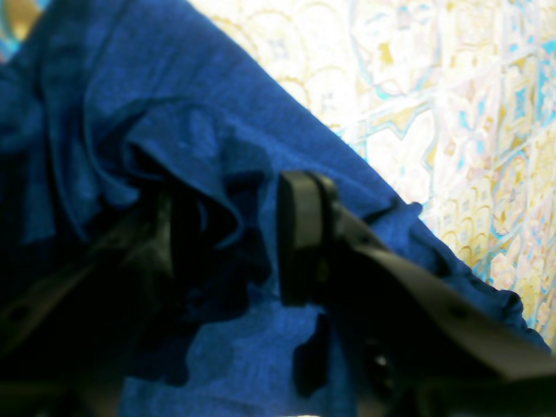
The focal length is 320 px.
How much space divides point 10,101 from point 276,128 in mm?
87

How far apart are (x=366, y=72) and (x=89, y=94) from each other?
142 mm

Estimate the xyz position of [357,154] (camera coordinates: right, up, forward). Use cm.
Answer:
(4.1, 2.8, 17.1)

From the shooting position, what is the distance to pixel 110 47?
8.6 centimetres

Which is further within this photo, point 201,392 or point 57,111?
point 201,392

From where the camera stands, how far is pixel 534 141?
350 millimetres

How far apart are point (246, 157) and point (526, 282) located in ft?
1.568

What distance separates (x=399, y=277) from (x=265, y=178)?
0.068m

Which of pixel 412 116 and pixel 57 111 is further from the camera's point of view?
pixel 412 116

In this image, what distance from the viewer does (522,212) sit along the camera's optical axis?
37.2 centimetres

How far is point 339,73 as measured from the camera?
0.164m

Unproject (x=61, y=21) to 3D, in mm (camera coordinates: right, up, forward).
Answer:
(-59, 51, 81)

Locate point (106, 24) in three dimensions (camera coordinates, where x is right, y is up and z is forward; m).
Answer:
(-0.048, 0.052, 0.084)

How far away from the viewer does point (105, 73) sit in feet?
0.284

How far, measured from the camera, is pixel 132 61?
9.0 centimetres

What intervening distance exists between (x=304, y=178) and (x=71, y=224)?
0.231 ft

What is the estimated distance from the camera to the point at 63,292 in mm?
60

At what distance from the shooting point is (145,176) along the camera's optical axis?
96mm

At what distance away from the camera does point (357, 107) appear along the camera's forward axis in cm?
17.7

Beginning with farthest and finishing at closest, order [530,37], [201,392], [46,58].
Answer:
1. [530,37]
2. [201,392]
3. [46,58]

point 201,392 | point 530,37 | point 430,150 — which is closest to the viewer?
point 201,392

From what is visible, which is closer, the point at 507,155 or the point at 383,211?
the point at 383,211

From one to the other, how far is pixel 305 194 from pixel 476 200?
26.3 cm
